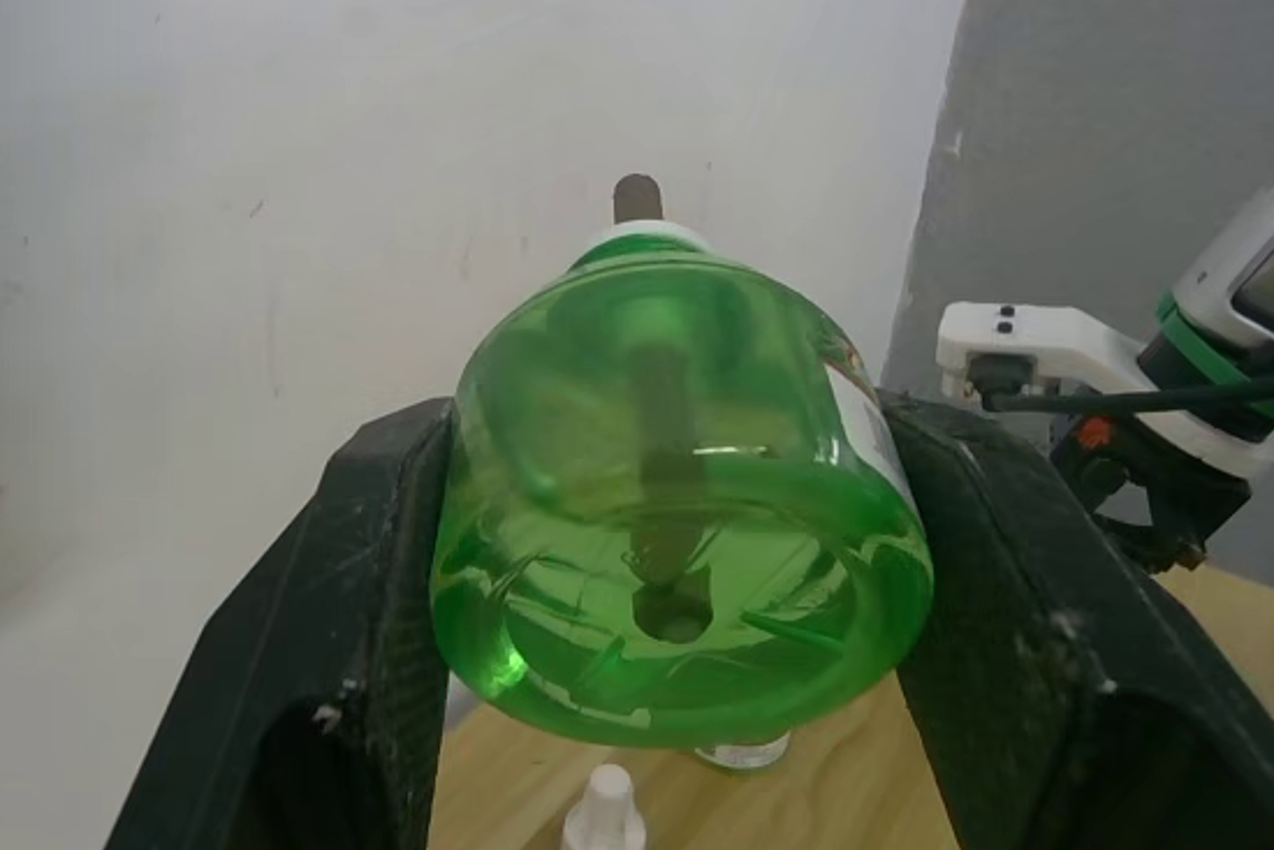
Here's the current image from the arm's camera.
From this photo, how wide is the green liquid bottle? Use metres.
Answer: 0.039
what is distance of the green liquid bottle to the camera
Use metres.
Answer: 0.073
